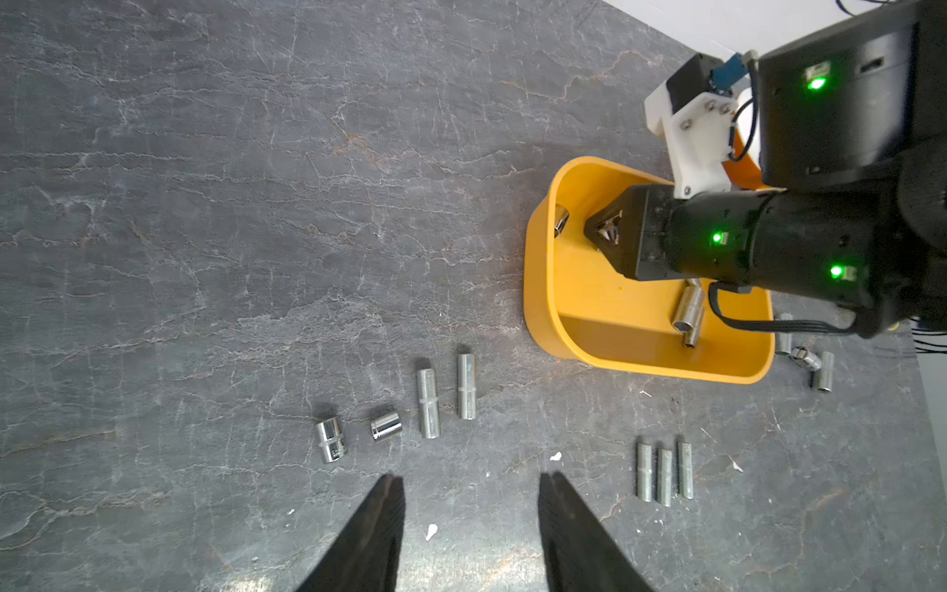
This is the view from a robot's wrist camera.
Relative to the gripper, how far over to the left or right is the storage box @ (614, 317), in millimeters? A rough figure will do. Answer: About 146 millimetres to the right, I think.
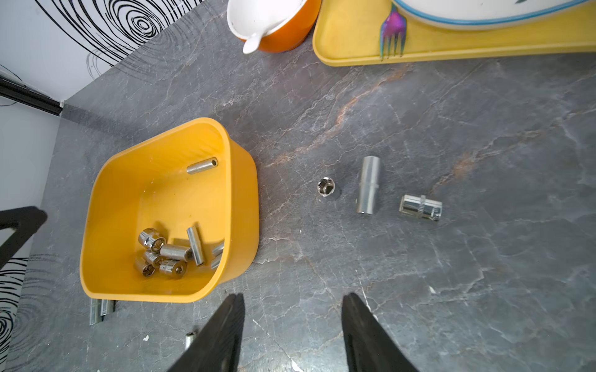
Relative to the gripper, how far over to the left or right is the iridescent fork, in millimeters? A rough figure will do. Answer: About 98 millimetres to the right, I think.
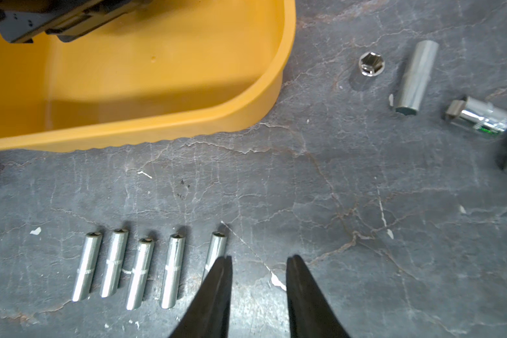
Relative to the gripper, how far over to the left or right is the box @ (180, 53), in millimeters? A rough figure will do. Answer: About 71 millimetres to the left, I think.
